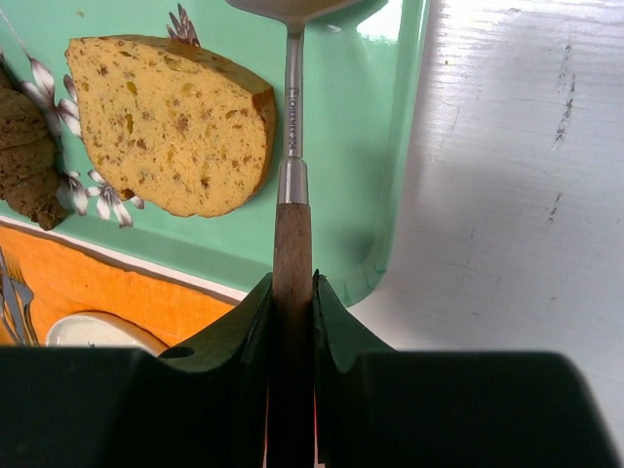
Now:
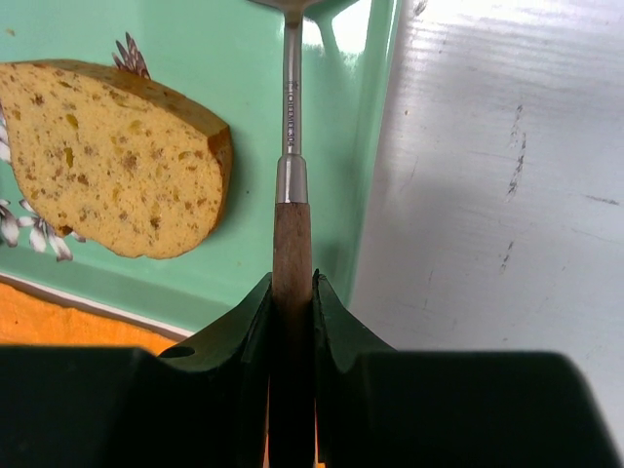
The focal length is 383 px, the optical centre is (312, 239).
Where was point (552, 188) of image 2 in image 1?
[604, 133]
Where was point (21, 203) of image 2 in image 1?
[90, 174]
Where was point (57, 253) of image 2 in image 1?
[119, 220]
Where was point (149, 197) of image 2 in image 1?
[200, 157]
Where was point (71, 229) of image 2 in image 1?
[132, 192]
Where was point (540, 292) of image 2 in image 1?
[591, 248]
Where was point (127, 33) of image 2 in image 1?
[179, 4]
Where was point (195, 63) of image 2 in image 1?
[241, 28]
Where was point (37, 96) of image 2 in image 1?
[102, 67]
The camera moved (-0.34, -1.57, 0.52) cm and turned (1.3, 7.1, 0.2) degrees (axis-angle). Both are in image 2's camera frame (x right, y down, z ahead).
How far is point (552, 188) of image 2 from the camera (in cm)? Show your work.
Match in image 1: (604, 133)
Lens distortion: small
With the camera's turn undone = (604, 133) rotated by (-1.3, -7.1, -0.2) degrees = (533, 149)
Disparity in y = 149 - 188 = -39 px
Pixels from centre = 149 - 239 = -90 px
Depth = (focal length · move down - pixels from centre · move ahead) / disparity = (383 · (-1.57) - (-90) · 0.52) / (-39) = (-601.31 - (-46.8)) / (-39) = -554.51 / (-39) = 14.2 cm
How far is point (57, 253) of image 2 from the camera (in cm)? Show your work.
Match in image 1: (119, 220)
Lens distortion: small
With the camera's turn undone = (119, 220) rotated by (-1.3, -7.1, -0.2) degrees = (55, 228)
Disparity in y = 228 - 253 = -25 px
Pixels from centre = 228 - 239 = -11 px
Depth = (focal length · move down - pixels from centre · move ahead) / disparity = (383 · (-1.57) - (-11) · 0.52) / (-25) = (-601.31 - (-5.72)) / (-25) = -595.59 / (-25) = 23.8 cm
